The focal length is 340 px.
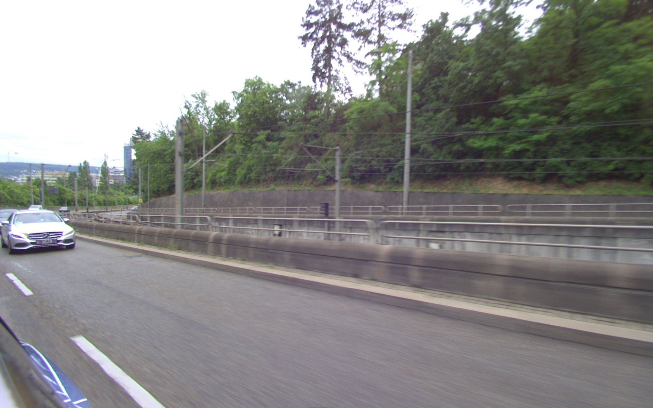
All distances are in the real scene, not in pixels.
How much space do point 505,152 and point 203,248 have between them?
749 inches

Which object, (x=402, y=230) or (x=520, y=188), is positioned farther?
(x=520, y=188)

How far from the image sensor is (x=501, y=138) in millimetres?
21577

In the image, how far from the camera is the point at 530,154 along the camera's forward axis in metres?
19.9

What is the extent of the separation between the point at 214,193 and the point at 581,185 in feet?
125

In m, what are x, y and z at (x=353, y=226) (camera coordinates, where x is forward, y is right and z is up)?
(17.15, 1.61, -1.19)

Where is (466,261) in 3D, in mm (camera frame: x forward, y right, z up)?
(13544, 5772, -2279)

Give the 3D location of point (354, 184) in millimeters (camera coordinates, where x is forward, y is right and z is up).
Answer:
(29446, 2917, 1563)

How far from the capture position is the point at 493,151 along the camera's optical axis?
21.6m

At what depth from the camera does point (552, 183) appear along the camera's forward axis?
1996 centimetres

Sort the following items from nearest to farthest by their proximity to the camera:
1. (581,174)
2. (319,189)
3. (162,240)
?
1. (162,240)
2. (581,174)
3. (319,189)

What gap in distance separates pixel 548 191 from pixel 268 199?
79.2 ft

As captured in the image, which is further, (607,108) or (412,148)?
(412,148)

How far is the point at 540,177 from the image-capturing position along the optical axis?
19988mm

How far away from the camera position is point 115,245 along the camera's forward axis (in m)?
12.5

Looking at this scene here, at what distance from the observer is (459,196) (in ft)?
71.1

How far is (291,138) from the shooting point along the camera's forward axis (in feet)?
124

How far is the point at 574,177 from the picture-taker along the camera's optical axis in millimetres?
19039

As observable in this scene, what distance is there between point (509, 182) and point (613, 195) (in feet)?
17.7

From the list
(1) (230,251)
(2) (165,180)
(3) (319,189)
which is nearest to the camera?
(1) (230,251)

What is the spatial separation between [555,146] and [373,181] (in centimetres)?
1276

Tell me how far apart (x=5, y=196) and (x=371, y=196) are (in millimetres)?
86065

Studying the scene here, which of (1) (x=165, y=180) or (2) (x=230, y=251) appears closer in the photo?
(2) (x=230, y=251)
